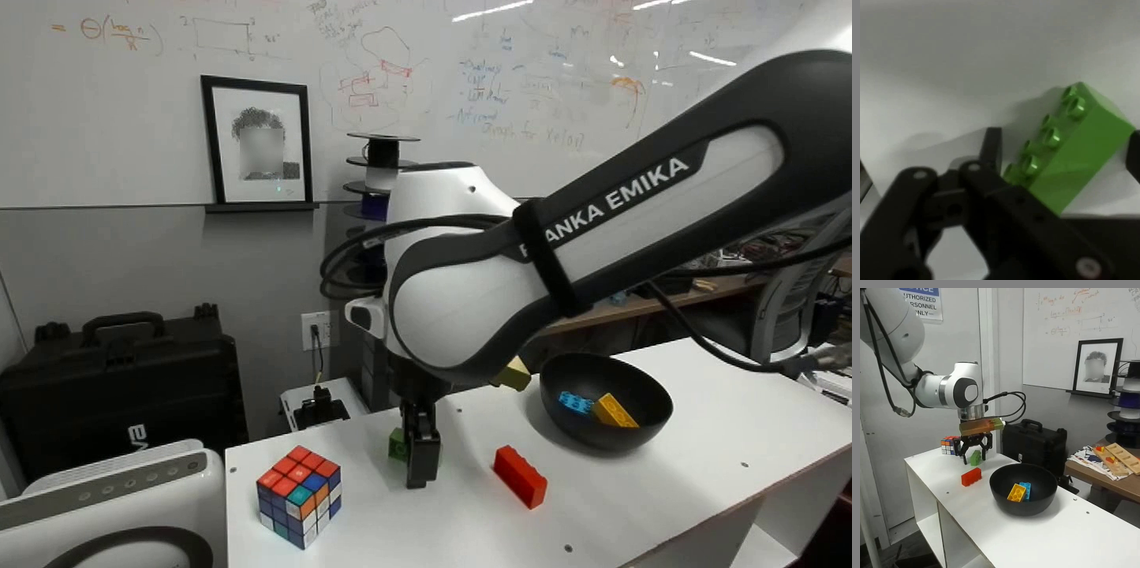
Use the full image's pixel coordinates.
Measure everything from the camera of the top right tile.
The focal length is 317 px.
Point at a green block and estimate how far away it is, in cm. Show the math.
Position in the image: (1079, 153)
Opposite edges: (1040, 127), (1098, 171)
Span in the image = √((1098 - 1040)² + (171 - 127)²) = 73 px
True span ≈ 3.3 cm
Distance from the camera = focal length · true span / span in the image = 317 · 3.3 / 73 = 14.3 cm
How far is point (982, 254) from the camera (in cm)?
11.4
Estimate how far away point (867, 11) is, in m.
0.135
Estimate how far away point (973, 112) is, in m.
0.152
